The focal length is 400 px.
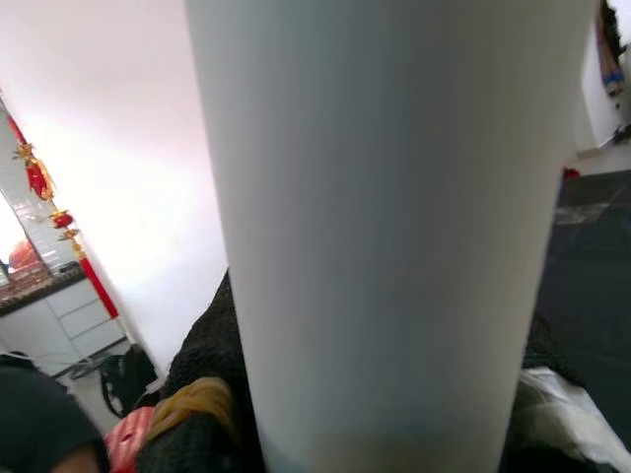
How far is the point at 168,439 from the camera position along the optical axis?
64 millimetres

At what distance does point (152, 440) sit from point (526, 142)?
0.070 metres

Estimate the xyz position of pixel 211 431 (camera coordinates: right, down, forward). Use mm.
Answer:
(-18, 33, 65)

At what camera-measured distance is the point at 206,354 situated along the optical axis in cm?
6.7

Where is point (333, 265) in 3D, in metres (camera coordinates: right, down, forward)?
(0.002, 0.004, 0.049)

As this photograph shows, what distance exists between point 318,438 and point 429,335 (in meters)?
0.025

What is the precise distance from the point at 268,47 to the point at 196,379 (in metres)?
0.053

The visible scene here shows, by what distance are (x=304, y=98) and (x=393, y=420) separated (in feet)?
0.150

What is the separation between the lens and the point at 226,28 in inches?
1.76

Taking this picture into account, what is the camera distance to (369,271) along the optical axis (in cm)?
4.9

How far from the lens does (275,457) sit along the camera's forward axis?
0.065 metres

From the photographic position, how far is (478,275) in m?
0.050

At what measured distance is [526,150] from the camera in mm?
46

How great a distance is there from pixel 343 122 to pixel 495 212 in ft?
0.069

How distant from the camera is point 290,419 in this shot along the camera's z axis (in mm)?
61

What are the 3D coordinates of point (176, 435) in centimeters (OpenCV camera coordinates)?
(-2.3, 3.3, 6.4)

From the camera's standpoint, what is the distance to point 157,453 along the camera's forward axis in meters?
0.063
